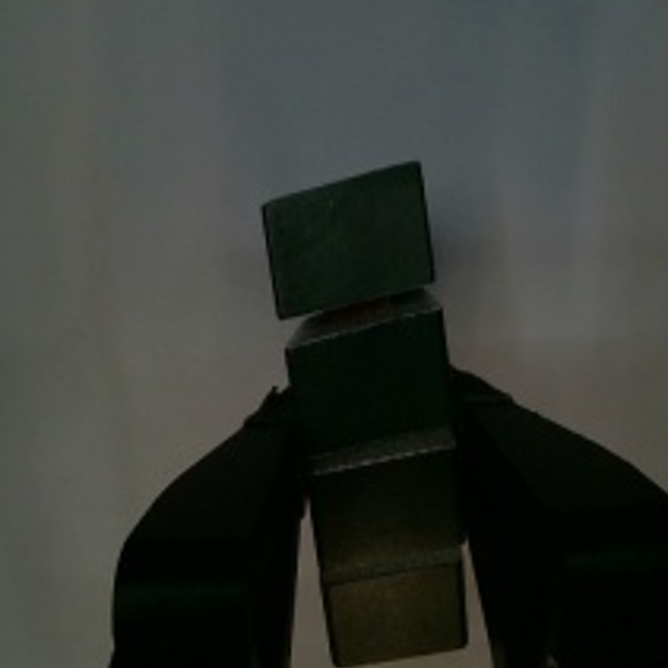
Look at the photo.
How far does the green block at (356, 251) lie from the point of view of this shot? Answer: 95 mm
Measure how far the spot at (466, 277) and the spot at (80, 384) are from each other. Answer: 147 mm
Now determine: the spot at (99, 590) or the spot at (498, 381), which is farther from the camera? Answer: the spot at (99, 590)
